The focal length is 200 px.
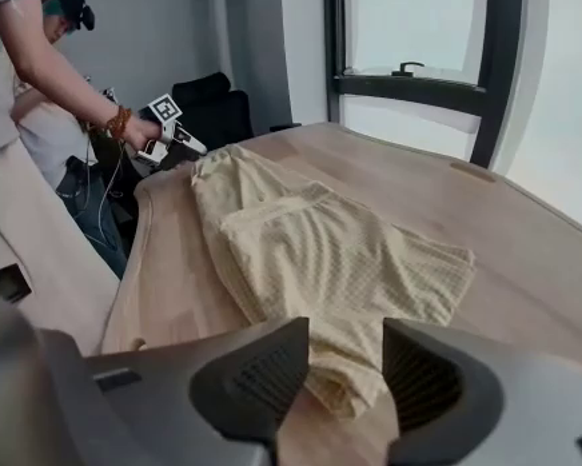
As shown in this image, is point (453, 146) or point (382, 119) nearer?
point (453, 146)

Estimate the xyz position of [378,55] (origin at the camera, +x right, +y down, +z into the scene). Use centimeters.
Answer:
(38.9, -90.3, 73.1)

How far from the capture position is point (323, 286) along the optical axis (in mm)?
206

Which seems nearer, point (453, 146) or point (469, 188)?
point (469, 188)

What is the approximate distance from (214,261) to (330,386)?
215 millimetres

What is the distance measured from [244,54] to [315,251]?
5.581ft

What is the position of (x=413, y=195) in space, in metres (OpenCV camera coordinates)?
(0.219, -0.067, 0.315)

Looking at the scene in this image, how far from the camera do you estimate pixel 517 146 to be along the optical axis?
15.13 inches

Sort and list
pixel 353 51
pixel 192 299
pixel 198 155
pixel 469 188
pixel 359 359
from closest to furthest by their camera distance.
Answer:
pixel 359 359
pixel 192 299
pixel 469 188
pixel 198 155
pixel 353 51

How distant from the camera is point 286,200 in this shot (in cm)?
33.2

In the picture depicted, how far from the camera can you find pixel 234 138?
3.843 ft

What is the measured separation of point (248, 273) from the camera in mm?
236

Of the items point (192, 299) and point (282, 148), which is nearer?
point (192, 299)

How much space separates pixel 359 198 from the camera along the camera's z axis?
13.22 inches

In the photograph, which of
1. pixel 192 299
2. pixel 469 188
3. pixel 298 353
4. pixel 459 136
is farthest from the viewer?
pixel 459 136

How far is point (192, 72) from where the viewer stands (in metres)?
1.455

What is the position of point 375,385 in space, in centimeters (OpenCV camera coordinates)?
(6.0, 12.4, 13.1)

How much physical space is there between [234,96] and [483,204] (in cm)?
134.2

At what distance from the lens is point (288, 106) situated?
1.026 metres

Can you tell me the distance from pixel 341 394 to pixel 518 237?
1.102 feet

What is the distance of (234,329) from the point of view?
20.7 centimetres

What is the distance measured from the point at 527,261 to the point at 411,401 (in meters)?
0.281

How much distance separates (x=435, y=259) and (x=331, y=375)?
0.596ft
